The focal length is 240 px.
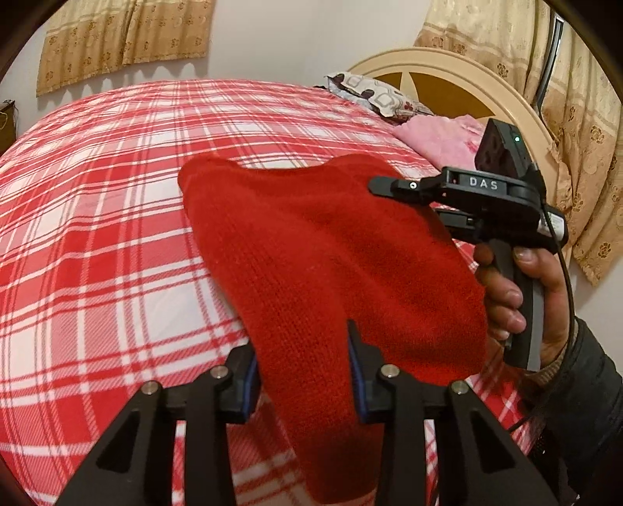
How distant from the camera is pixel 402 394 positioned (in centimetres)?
6.5

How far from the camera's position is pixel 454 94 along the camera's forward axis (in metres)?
0.733

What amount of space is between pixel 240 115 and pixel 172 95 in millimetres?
344

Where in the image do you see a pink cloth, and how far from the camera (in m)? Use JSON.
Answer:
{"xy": [440, 136], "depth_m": 0.576}

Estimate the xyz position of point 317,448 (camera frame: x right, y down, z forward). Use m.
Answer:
(0.006, 0.080, 0.081)

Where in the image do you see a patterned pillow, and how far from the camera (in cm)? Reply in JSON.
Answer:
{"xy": [374, 95], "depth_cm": 81.4}

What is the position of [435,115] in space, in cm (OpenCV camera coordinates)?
(63.6, -73.0, 86.0)

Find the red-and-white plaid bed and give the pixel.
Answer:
[97,234]

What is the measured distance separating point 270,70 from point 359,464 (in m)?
2.226

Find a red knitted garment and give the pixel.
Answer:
[319,249]

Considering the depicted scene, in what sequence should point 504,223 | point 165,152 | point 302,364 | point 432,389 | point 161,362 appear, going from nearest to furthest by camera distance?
point 432,389 → point 302,364 → point 161,362 → point 504,223 → point 165,152

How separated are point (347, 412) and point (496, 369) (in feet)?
0.690

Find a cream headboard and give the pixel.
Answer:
(448,78)

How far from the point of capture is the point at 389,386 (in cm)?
7.1

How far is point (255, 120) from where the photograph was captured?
1.398 feet

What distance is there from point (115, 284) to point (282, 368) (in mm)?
143

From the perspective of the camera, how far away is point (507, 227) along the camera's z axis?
15.0 centimetres

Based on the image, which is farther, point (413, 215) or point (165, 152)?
point (165, 152)

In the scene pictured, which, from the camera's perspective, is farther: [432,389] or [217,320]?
[217,320]

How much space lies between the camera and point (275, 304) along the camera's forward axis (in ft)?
0.362

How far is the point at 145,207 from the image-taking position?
19.7 centimetres

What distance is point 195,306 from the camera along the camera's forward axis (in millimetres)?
152
